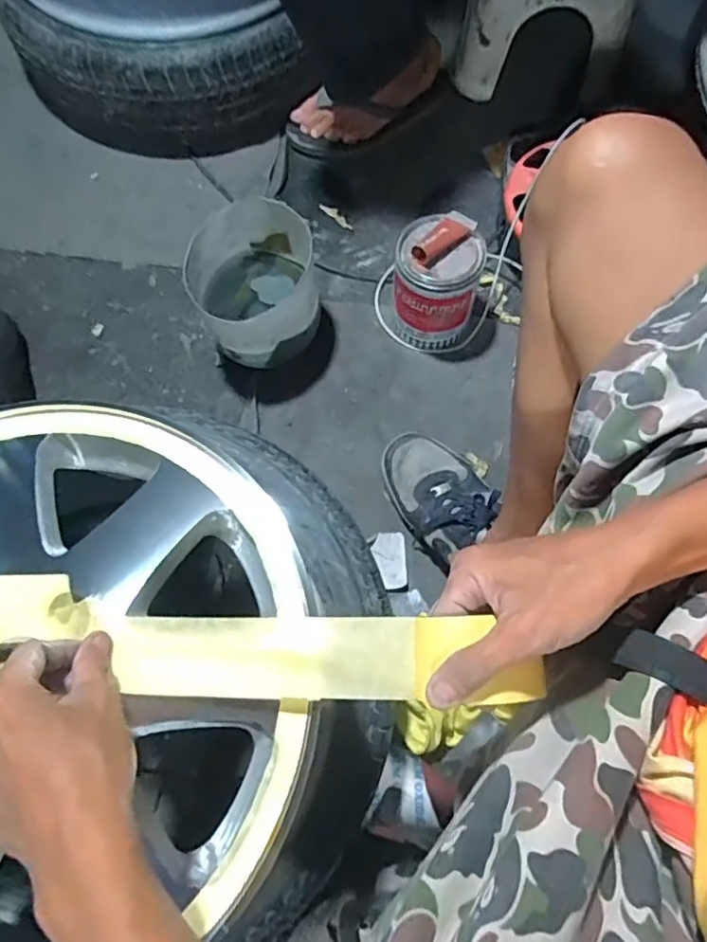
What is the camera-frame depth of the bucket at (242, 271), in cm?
76.2
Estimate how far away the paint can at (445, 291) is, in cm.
77.1
